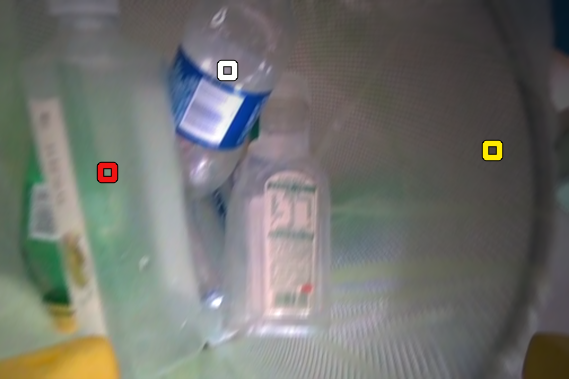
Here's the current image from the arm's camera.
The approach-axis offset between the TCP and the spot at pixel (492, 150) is twelve centimetres.
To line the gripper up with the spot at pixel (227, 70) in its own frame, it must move three centimetres up.
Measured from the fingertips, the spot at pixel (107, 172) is fifteen centimetres away.
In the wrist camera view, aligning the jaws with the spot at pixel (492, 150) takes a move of eight centimetres to the right and zero centimetres up.
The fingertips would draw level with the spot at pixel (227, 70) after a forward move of fifteen centimetres.
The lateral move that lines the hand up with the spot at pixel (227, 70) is four centimetres to the left.
